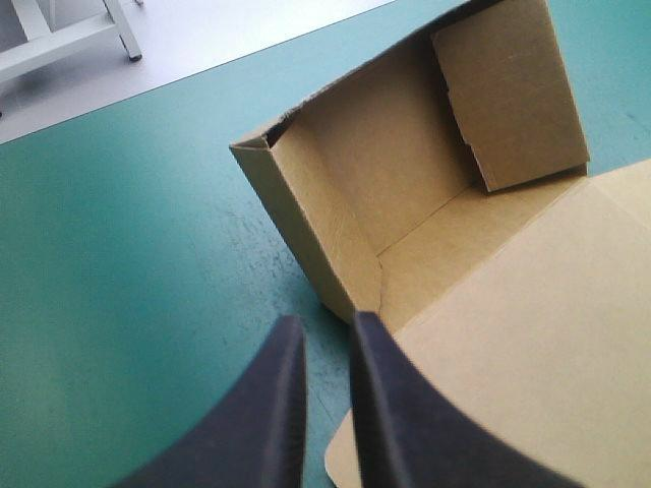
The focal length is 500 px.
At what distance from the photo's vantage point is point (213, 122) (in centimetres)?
66.3

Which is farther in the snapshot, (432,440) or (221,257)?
(221,257)

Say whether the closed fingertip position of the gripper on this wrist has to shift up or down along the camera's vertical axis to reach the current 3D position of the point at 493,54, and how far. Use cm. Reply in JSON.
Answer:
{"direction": "up", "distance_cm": 17.4}

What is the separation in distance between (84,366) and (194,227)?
0.177 meters

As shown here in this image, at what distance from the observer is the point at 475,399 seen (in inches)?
15.96

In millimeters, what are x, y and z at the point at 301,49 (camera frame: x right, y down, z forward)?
(-29, -247, 734)

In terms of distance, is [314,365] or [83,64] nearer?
[314,365]

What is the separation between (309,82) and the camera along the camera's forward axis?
2.271 ft

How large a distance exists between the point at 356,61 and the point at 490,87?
29.0 centimetres

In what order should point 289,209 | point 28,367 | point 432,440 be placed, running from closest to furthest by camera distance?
point 432,440, point 289,209, point 28,367

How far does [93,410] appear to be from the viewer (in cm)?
46.2

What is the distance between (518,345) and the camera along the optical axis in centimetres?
41.8

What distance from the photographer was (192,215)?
581 mm

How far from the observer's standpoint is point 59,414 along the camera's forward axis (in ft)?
1.519

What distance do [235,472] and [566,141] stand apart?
1.540 feet

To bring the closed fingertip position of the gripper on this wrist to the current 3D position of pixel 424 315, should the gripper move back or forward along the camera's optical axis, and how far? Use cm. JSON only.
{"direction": "forward", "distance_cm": 30.5}

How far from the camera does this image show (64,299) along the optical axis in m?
0.531

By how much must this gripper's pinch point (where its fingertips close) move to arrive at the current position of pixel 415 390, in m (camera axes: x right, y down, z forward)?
(0.014, -0.003, -0.038)

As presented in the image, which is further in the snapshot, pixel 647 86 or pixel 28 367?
pixel 647 86

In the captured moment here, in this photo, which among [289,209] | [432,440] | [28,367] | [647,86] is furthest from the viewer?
[647,86]

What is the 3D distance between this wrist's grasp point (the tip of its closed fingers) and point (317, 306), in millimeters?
386

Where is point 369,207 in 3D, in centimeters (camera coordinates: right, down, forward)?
(4.8, -1.1, 50.2)

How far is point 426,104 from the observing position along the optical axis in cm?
50.5

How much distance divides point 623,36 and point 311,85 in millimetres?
428

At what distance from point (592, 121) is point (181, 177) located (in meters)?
0.500

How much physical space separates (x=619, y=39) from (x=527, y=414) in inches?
21.59

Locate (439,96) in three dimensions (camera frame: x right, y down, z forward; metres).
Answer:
(0.119, -0.124, 0.511)
